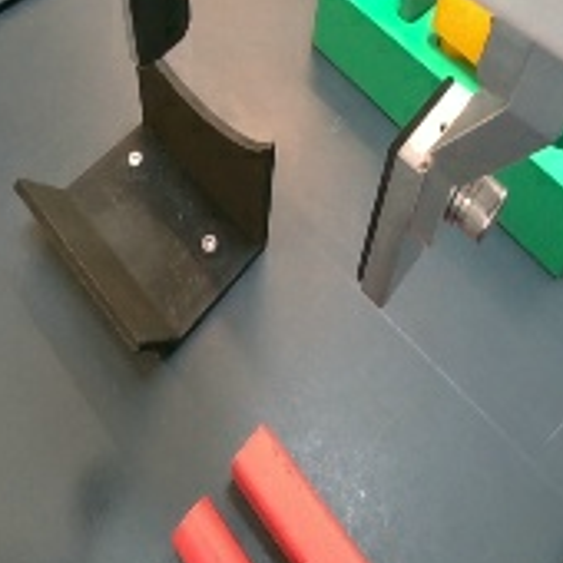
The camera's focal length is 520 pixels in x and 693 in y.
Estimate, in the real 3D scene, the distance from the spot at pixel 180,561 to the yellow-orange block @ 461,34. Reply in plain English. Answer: A string stretched from the spot at pixel 180,561 to the yellow-orange block @ 461,34 would measure 294 millimeters.
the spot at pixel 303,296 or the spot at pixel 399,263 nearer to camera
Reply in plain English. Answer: Of the spot at pixel 303,296 and the spot at pixel 399,263, the camera is closer to the spot at pixel 399,263.
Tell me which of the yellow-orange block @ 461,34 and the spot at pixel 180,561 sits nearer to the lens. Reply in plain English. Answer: Of the yellow-orange block @ 461,34 and the spot at pixel 180,561, nearest the camera position is the spot at pixel 180,561.
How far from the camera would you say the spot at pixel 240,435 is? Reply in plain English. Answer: The spot at pixel 240,435 appears at a camera distance of 291 millimeters.
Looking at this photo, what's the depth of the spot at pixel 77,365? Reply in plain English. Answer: The z-distance from the camera to the spot at pixel 77,365 is 297 millimeters.
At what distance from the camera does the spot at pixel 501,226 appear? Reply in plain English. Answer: From the viewpoint of this photo, the spot at pixel 501,226 is 367 millimeters away.
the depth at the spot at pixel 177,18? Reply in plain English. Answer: In camera coordinates, the spot at pixel 177,18 has a depth of 158 millimeters.
